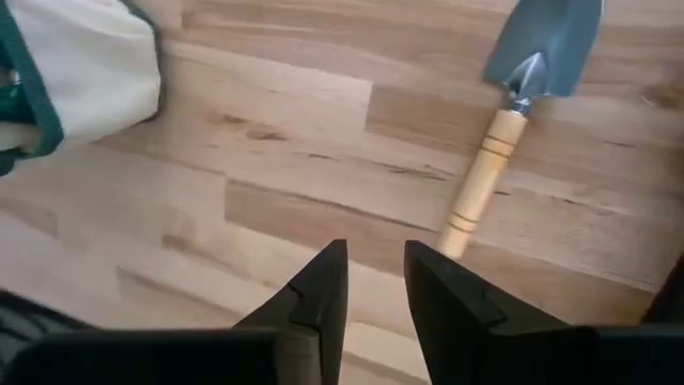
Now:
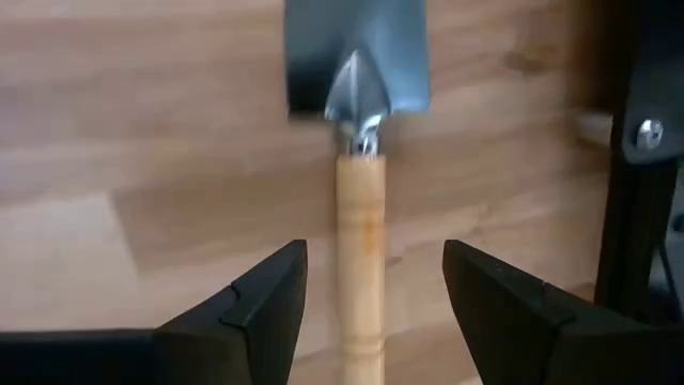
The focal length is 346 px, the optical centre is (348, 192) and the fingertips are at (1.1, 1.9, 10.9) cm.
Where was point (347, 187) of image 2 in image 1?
[497, 127]
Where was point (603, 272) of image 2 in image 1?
[664, 288]
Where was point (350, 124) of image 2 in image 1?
[515, 93]
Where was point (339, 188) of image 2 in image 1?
[491, 127]
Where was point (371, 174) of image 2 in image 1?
[515, 126]
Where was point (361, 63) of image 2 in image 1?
[540, 60]
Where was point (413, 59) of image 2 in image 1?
[570, 67]
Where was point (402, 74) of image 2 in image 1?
[558, 74]
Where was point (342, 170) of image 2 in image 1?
[498, 117]
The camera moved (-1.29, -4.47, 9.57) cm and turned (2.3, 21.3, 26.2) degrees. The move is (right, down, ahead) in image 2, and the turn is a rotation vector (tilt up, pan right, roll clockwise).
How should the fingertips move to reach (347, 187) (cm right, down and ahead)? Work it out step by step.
Match in image 1: (497, 127)
Lens distortion: small
With the camera's turn undone = (497, 127) rotated by (-2.3, -21.3, -26.2) degrees = (327, 118)
Shift in y = 118 - 187 = -69 px
Pixels from centre = 118 - 192 = -74 px
Depth = (focal length × move down - pixels from centre × move ahead) / shift = (346 × (-4.47) - (-74) × 9.57) / (-69) = (-1546.62 - (-708.18)) / (-69) = -838.44 / (-69) = 12.2 cm
Right of the camera = (x - centre x) × depth / focal length = (347 - 348) × 12.2 / 346 = 0.0 cm
Down from the camera = (y - centre y) × depth / focal length = (187 - 192) × 12.2 / 346 = -0.2 cm
From the fingertips = (right, down, depth) - fingertips = (0.0, -0.2, 12.2) - (1.1, 1.9, 10.9) = (-1.1, -2.1, 1.3) cm
Between the fingers? no
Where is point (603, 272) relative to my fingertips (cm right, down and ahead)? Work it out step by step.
Match in image 1: (664, 288)
Lens distortion: small
With the camera's turn undone = (664, 288) rotated by (-2.3, -21.3, -26.2) degrees = (495, 187)
Shift in x = 495 - 603 = -108 px
Pixels from centre = 495 - 348 = 147 px
Depth = (focal length × move right - pixels from centre × move ahead) / shift = (346 × (-1.29) - 147 × 9.57) / (-108) = (-446.34 - 1406.79) / (-108) = -1853.13 / (-108) = 17.2 cm
Right of the camera = (x - centre x) × depth / focal length = (603 - 348) × 17.2 / 346 = 12.7 cm
Down from the camera = (y - centre y) × depth / focal length = (272 - 192) × 17.2 / 346 = 4.0 cm
From the fingertips = (right, down, depth) - fingertips = (12.7, 4.0, 17.2) - (1.1, 1.9, 10.9) = (11.6, 2.1, 6.3) cm
Between the fingers? no
